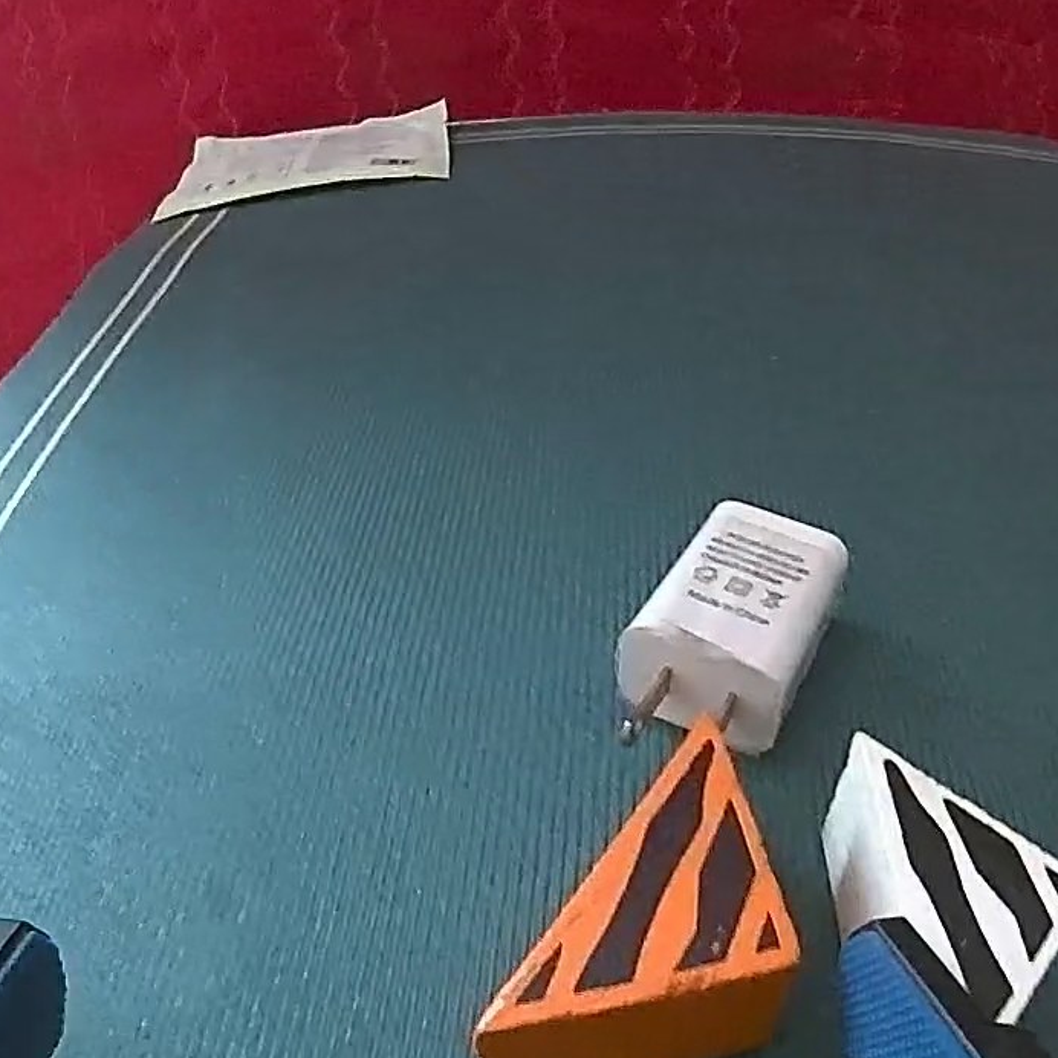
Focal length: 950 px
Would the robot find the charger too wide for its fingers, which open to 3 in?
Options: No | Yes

No

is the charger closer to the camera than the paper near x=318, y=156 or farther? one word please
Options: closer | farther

closer

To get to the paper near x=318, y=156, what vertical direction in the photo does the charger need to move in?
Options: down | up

up

